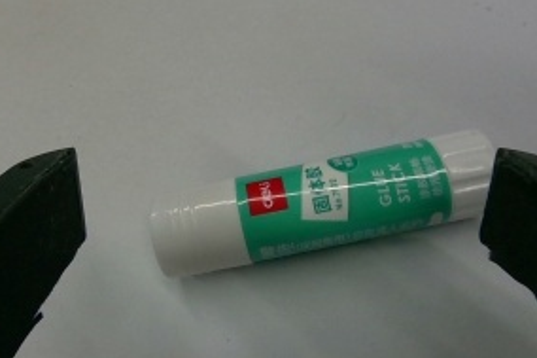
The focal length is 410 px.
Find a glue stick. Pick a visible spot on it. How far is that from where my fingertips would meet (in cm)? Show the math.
Where the fingertips would meet: at (275, 156), depth: about 11.2 cm
Glue stick: at (345, 199), depth: about 11.2 cm
Ahead = object depth - fingertip depth = 11.2 - 11.2 = 0.0 cm
Right of the fingertips: about 1.9 cm
Down from the fingertips: about 1.2 cm
Straight-line distance = sqrt(ahead^2 + right^2 + down^2) = sqrt(0.0^2 + 1.9^2 + 1.2^2) = 2.2 cm
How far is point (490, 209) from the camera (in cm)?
8.1
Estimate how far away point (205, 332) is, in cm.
12.1
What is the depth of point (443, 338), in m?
0.110
